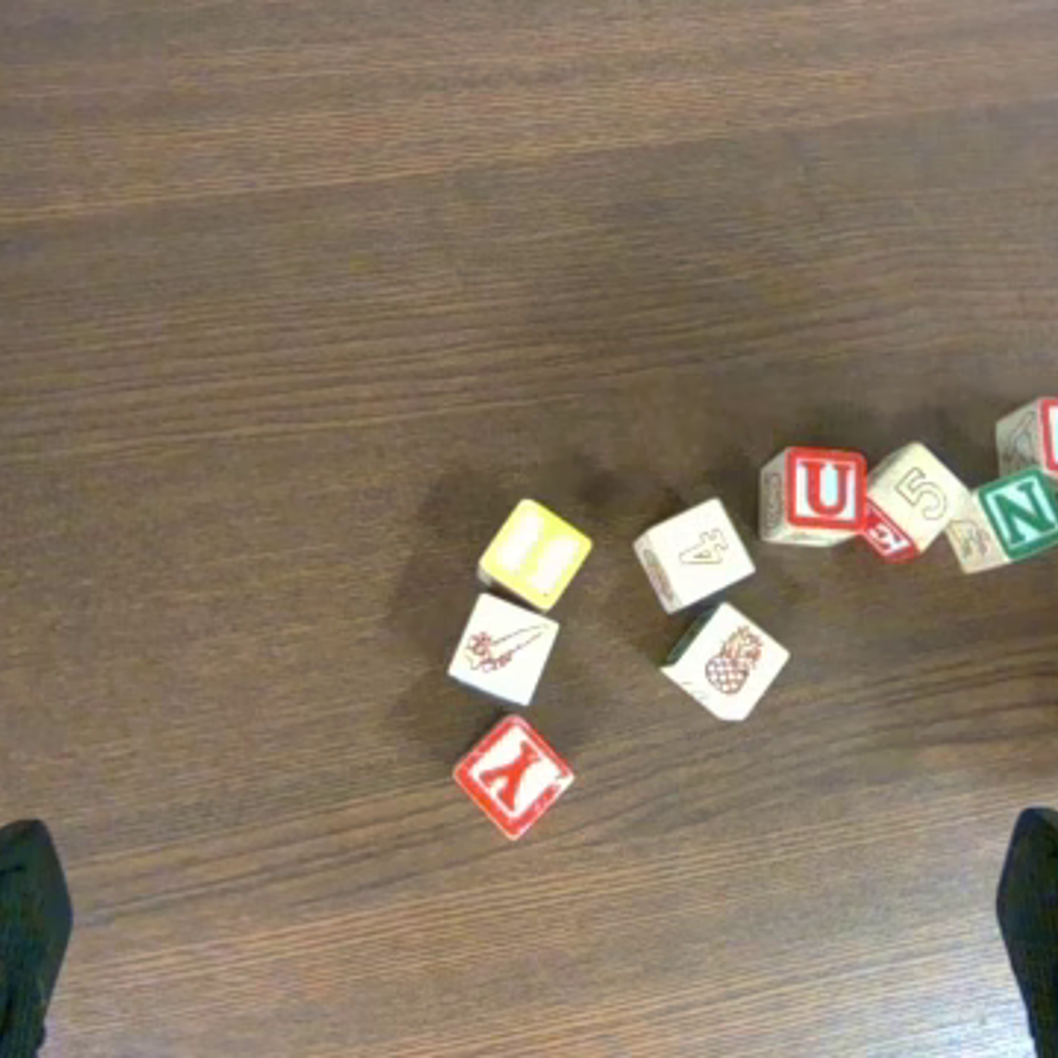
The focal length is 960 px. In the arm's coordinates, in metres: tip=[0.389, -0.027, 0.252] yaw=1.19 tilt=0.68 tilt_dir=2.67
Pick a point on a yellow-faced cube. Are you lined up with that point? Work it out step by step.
Yellow-faced cube: pixel (533, 556)
Going straight down, the gripper lands at: (487, 783)
Error right in the image ≈ 0.014 m
Error up in the image ≈ 0.077 m
Image right, in the arm's axes = (cos(yaw), sin(yaw)) = (cos(1.19), sin(1.19)) = (0.372, 0.928)
Image up, in the arm's axes = (-sin(yaw), cos(yaw)) = (-0.928, 0.372)
Move = error right × image right + error up × image up = 0.014 × (0.372, 0.928) + 0.077 × (-0.928, 0.372) = (-0.066, 0.042) m
New position = tip + move = (0.389, -0.027) + (-0.066, 0.042) = (0.323, 0.015) m
Length of the move = √((-0.066)² + 0.042²) = 0.078 m
Lined up (within 0.02 m)? 0.078 ≥ 0.02, so no
